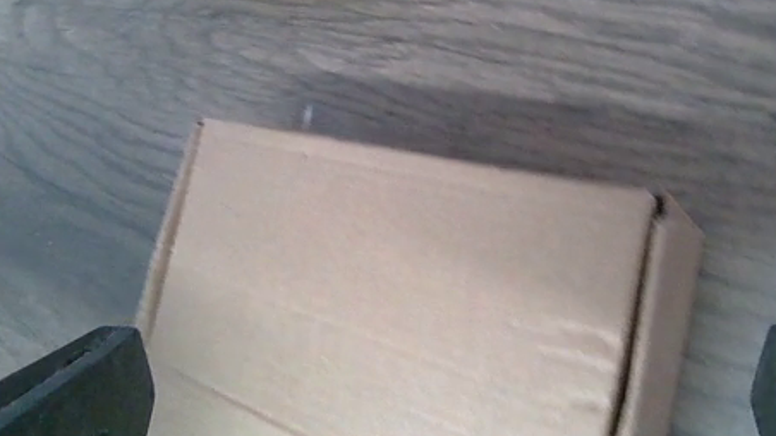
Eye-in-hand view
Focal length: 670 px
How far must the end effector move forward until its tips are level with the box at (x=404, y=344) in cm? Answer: 7.5
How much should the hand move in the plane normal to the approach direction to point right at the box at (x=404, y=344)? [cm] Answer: left by 1.3, then down by 6.7
